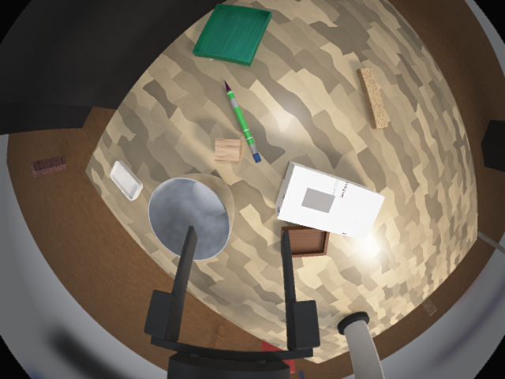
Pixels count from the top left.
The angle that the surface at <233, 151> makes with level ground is 0 degrees.
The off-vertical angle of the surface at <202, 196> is 90 degrees.
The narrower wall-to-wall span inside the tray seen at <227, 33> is 8.7 centimeters.
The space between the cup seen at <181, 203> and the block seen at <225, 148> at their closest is 1.9 centimeters.
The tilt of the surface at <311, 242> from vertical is 90 degrees.
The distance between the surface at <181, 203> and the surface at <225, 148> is 10.5 centimeters.
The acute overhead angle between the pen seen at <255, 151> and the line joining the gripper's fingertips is 66 degrees.
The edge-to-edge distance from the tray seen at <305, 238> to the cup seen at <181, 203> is 8.1 centimeters.
